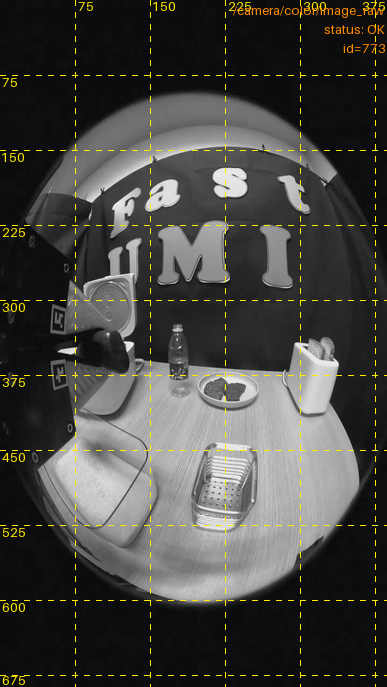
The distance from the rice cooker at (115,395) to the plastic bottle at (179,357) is twenty-two centimetres.
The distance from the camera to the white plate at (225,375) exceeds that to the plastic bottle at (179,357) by twelve centimetres.
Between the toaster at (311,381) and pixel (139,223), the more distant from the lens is pixel (139,223).
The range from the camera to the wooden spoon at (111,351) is ten centimetres.
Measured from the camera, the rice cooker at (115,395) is thirty-five centimetres away.
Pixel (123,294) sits fifty-two centimetres from the camera.
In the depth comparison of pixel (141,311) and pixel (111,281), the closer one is pixel (111,281).
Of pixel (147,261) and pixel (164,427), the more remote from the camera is pixel (147,261).
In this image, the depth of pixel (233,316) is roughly seventy-four centimetres.
